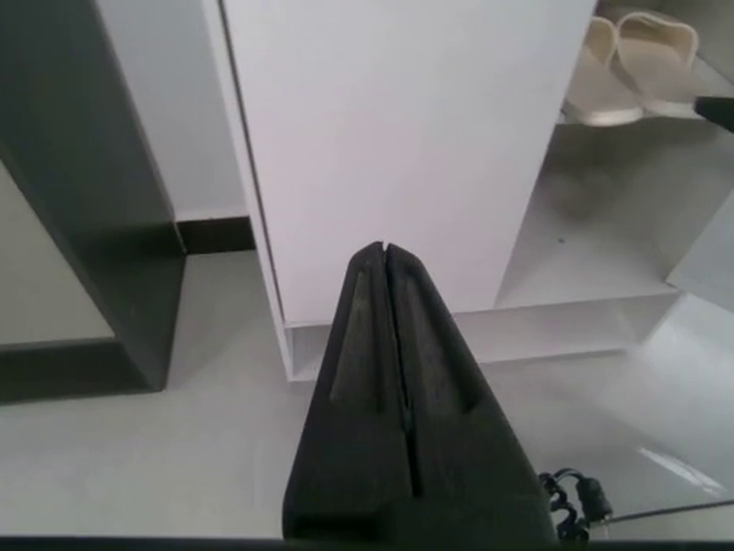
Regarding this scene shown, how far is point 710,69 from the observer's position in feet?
1.728

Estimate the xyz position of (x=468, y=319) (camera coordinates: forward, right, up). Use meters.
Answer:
(0.691, 0.138, -0.060)

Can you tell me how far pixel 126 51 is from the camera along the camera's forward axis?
22.35 inches

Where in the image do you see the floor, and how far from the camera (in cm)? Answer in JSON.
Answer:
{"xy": [86, 458], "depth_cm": 58.4}

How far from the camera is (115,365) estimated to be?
59.4 cm

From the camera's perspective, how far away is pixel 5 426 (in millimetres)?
602

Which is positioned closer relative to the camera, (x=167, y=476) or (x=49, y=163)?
(x=49, y=163)

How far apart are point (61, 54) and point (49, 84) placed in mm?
45

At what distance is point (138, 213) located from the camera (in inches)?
24.03

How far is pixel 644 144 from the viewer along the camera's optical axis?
63.4 centimetres

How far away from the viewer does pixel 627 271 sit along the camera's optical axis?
24.18 inches

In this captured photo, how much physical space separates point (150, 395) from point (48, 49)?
0.413 m

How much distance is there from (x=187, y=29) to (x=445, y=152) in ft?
1.167

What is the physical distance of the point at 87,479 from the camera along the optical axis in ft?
1.865

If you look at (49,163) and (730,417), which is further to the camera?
(730,417)

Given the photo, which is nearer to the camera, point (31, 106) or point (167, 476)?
point (31, 106)

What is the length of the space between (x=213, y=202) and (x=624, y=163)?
22.65 inches

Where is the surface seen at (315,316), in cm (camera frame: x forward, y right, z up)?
(54.8, -5.6, -4.5)
